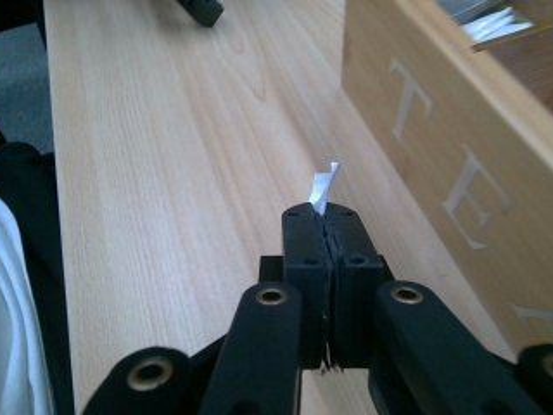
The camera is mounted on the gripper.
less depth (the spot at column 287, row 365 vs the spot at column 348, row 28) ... spot at column 287, row 365
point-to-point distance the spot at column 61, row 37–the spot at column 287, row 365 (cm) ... 32
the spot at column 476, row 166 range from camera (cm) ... 13
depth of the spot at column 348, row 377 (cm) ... 14
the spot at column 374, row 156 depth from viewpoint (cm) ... 20
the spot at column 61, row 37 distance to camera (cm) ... 28
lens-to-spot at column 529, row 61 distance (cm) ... 13
